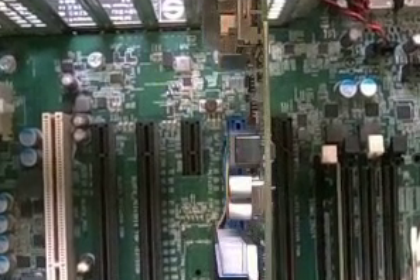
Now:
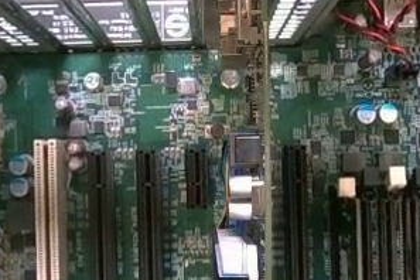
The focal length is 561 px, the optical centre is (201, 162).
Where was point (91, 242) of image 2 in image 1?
[94, 209]
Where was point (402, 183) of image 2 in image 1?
[380, 150]
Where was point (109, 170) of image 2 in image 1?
[111, 141]
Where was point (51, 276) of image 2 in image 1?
[58, 238]
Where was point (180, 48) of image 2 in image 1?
[176, 30]
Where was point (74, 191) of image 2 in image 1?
[78, 161]
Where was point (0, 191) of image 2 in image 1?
[11, 162]
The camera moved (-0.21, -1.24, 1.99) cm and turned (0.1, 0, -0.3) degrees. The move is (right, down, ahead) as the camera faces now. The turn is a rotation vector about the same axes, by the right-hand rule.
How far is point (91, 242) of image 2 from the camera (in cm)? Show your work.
Match in image 1: (94, 209)
Lens distortion: small
Corrected for the turn = (94, 209) rotated by (-0.1, 0, 0.3) degrees = (94, 209)
Shift in y = 209 - 242 = -33 px
Pixels from centre = 209 - 162 = 47 px
Depth = (focal length × move down - pixels from centre × move ahead) / shift = (561 × (-1.24) - 47 × 1.99) / (-33) = (-695.64 - 93.53) / (-33) = -789.17 / (-33) = 23.9 cm
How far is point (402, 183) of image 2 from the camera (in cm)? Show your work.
Match in image 1: (380, 150)
Lens distortion: small
Corrected for the turn = (380, 150) rotated by (-0.1, 0, 0.3) degrees = (380, 152)
Shift in y = 152 - 183 = -31 px
Pixels from centre = 152 - 162 = -10 px
Depth = (focal length × move down - pixels from centre × move ahead) / shift = (561 × (-1.24) - (-10) × 1.99) / (-31) = (-695.64 - (-19.9)) / (-31) = -675.74 / (-31) = 21.8 cm
